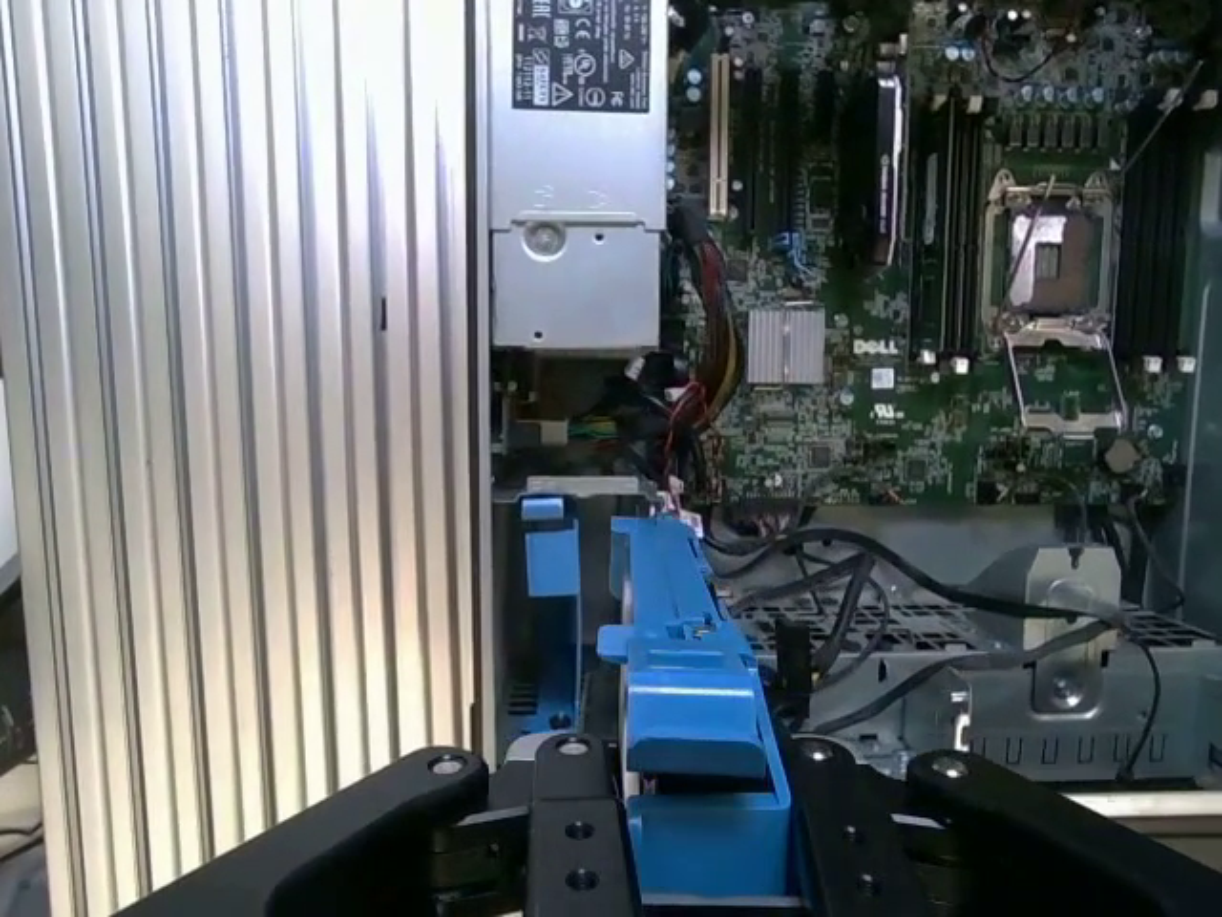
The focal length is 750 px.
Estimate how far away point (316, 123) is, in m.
0.433
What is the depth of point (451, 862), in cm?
9.3
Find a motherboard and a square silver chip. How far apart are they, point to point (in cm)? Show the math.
Motherboard: at (944, 237), depth ≈ 42.8 cm
Square silver chip: at (787, 339), depth ≈ 42.7 cm
Offset across the image ≈ 10.9 cm
Depth offset = 42.8 − 42.7 = 0.1 cm
Straight-line distance = √(offset across the image² + depth offset²) = √(10.9² + 0.1²) = 10.9 cm
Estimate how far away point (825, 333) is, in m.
0.435
